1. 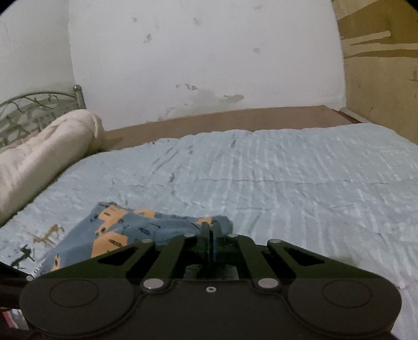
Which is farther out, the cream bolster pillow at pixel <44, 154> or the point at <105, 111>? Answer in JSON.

{"value": "point at <105, 111>"}

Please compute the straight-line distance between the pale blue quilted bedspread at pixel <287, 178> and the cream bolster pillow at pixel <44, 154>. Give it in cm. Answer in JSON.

{"value_cm": 80.8}

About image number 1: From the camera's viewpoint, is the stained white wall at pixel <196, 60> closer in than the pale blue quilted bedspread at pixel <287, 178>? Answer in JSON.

{"value": false}

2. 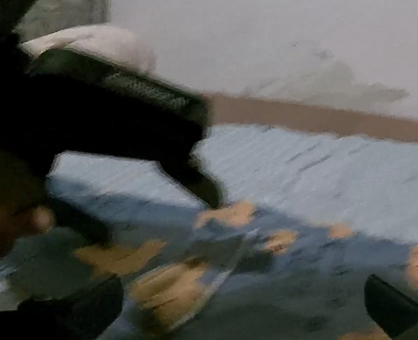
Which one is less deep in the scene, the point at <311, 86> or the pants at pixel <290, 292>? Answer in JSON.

{"value": "pants at pixel <290, 292>"}

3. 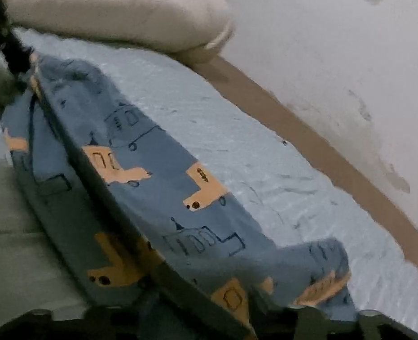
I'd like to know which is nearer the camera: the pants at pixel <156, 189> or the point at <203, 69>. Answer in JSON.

{"value": "pants at pixel <156, 189>"}

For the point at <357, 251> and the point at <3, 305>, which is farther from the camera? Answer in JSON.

{"value": "point at <357, 251>"}

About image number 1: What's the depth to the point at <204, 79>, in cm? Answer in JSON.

{"value_cm": 125.8}

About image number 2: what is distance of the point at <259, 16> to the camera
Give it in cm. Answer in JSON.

{"value_cm": 148.5}

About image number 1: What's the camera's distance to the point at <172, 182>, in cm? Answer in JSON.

{"value_cm": 37.7}

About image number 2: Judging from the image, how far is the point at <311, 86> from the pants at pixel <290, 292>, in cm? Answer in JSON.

{"value_cm": 134.3}

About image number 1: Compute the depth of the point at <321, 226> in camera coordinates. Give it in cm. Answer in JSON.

{"value_cm": 20.0}

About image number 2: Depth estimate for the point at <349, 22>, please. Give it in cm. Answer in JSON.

{"value_cm": 129.9}

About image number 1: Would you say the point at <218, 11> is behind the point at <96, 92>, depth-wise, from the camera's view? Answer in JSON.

{"value": false}

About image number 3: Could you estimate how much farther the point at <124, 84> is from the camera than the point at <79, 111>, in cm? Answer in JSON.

{"value_cm": 22.9}

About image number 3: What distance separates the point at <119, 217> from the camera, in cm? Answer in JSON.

{"value_cm": 21.0}

